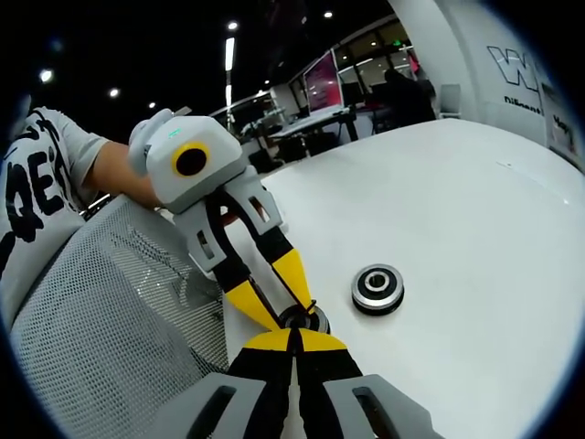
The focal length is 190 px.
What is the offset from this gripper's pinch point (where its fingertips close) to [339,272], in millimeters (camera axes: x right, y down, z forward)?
(39, -22, 58)

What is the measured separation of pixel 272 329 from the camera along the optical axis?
0.12 metres

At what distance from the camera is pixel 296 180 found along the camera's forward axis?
1.421 feet

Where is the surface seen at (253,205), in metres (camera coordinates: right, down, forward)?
(-0.034, -0.022, 0.156)

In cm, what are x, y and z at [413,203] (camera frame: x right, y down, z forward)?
(16.0, -3.9, 22.6)

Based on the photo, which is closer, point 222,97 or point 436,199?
point 436,199

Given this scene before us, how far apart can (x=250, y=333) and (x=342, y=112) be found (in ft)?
2.06

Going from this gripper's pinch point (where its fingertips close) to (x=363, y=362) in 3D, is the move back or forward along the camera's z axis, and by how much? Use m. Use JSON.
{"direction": "back", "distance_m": 0.018}

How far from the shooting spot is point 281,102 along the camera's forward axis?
3.48 meters

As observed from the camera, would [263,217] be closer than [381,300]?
No

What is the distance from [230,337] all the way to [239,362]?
0.11 meters

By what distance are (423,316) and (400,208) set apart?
153 mm

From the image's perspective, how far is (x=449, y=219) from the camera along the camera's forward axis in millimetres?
178

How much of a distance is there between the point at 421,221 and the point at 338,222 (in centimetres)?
10.8

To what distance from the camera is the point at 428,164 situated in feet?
0.99

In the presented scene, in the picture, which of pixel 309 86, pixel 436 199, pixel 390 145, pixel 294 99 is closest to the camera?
pixel 436 199

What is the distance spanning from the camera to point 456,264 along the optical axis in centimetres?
13.2

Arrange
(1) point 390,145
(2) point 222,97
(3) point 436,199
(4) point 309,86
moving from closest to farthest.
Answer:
(3) point 436,199 → (1) point 390,145 → (4) point 309,86 → (2) point 222,97

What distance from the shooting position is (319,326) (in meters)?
0.13

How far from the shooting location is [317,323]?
128 millimetres

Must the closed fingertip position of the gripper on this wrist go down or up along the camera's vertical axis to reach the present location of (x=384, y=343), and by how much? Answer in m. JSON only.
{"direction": "down", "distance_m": 0.019}

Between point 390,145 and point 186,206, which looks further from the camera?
point 390,145

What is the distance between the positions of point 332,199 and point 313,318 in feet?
0.70

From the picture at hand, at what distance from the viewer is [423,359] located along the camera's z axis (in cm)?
8.9

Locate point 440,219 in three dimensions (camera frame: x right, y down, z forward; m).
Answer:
(0.172, -0.014, 0.183)

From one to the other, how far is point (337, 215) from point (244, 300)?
0.592ft

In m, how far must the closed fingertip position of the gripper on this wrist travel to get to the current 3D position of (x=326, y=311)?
0.04
